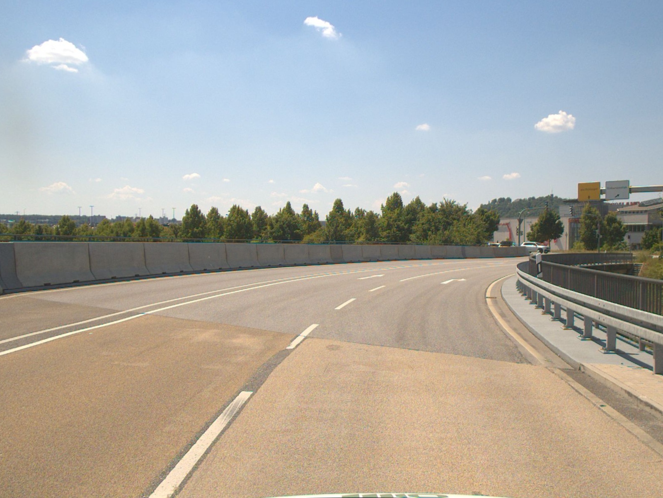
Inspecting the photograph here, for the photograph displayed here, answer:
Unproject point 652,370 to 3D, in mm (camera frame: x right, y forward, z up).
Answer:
(3960, 8097, -1428)

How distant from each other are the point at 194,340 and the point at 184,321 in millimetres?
2528

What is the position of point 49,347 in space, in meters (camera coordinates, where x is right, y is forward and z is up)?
(-3.89, 9.42, -1.29)

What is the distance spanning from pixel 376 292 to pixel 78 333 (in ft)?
37.9

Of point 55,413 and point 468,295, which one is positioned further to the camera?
point 468,295

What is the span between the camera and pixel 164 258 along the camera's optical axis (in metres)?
25.6

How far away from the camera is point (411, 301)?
724 inches

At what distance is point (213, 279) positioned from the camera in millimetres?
24838

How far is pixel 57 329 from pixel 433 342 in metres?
6.17

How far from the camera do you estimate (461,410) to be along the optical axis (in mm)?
6403

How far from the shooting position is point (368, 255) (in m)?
50.2

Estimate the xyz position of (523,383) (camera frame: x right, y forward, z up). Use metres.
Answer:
(2.24, 7.74, -1.49)

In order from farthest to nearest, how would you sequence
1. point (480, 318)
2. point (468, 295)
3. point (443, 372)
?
point (468, 295) > point (480, 318) > point (443, 372)

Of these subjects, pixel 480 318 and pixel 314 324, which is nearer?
pixel 314 324

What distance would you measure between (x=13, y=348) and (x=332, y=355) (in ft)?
14.4

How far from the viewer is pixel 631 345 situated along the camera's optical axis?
8.57 meters

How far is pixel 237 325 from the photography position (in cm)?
1226

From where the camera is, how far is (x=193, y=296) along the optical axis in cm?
1765

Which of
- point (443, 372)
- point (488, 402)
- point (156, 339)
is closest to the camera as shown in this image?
point (488, 402)

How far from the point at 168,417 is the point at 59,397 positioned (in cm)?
135

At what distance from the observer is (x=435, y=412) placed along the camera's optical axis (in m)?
6.33

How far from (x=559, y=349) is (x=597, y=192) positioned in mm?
71202
